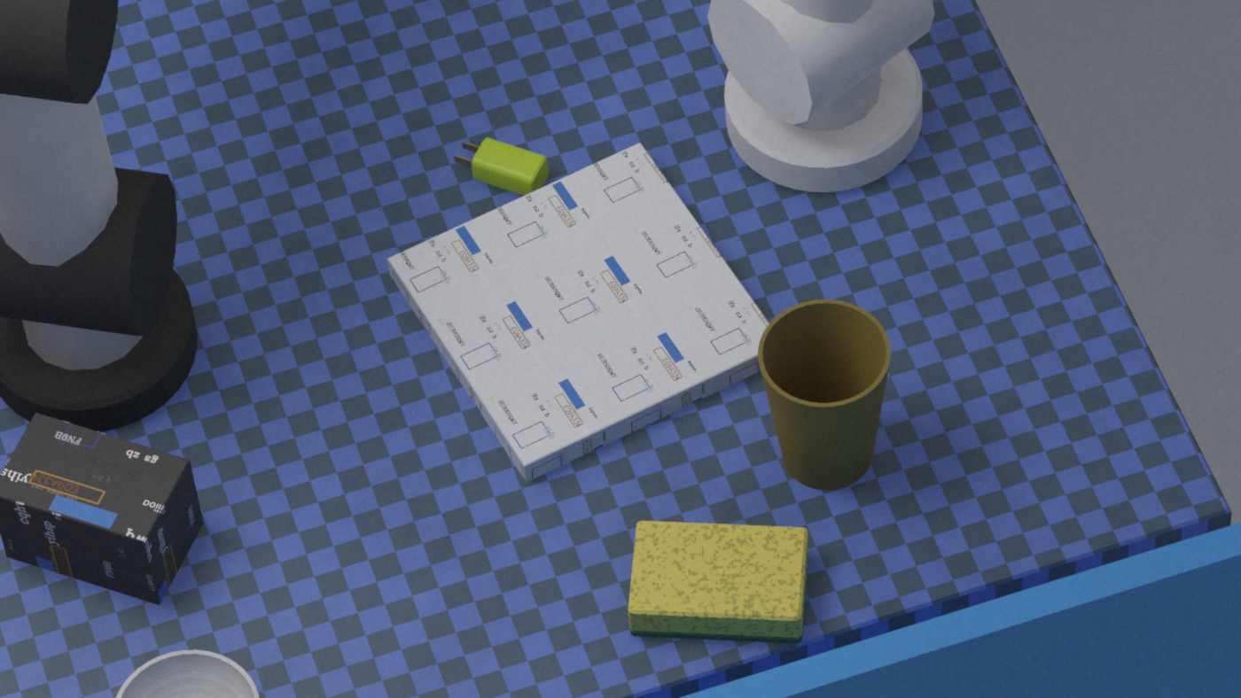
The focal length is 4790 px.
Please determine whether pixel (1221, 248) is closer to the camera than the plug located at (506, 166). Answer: no
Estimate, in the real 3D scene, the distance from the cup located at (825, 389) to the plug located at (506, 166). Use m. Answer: 0.29m
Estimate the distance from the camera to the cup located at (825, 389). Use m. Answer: 3.14m
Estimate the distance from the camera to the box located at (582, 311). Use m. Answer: 3.20m
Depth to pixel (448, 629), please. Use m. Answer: 3.08m
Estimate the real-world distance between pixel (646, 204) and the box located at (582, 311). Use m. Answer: 0.10m
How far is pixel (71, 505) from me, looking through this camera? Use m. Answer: 3.07m
